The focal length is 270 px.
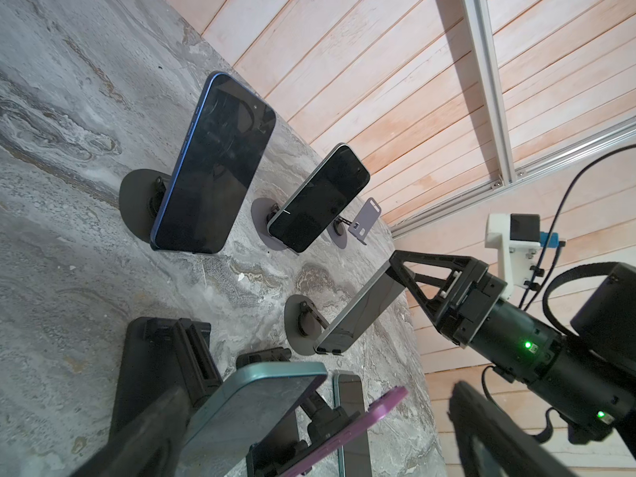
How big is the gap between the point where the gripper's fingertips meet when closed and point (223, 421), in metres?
0.073

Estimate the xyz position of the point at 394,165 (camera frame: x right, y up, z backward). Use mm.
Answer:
(203, 182, -718)

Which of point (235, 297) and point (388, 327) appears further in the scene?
point (388, 327)

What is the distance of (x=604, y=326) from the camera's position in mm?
196

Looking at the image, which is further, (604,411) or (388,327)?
(388,327)

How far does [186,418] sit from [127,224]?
20.7cm

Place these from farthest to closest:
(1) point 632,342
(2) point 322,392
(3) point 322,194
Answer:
(2) point 322,392
(3) point 322,194
(1) point 632,342

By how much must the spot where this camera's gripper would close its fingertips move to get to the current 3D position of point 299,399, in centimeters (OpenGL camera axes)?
(-1.2, -4.1, -6.9)

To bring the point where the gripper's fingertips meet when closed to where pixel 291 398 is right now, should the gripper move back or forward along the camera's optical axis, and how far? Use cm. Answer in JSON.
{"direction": "forward", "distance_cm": 6.3}

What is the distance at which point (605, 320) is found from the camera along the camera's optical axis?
0.196 metres

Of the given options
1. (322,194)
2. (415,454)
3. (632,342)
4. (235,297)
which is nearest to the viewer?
(632,342)

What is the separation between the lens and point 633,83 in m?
0.588

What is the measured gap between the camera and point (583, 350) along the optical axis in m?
0.214

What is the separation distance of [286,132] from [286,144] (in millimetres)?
35

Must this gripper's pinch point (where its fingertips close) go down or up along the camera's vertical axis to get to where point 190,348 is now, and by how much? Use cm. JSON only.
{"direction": "down", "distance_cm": 2.7}

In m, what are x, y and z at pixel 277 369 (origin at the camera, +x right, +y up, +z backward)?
(-0.020, -0.061, -0.131)

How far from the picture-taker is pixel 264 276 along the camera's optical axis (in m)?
0.354

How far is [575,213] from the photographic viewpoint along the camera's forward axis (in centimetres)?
67.2

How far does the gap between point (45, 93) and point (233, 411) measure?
287 mm

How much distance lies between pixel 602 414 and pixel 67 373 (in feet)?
1.252

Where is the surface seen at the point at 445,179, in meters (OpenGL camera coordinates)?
(0.372, 0.161, -0.783)

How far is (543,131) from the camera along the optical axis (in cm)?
67.0

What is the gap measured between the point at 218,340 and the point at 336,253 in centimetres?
31.0

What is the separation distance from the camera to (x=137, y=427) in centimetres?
7.3

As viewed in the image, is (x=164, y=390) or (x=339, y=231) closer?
(x=164, y=390)

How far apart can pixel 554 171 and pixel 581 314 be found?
70.5cm

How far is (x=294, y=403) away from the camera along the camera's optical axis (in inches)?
6.51
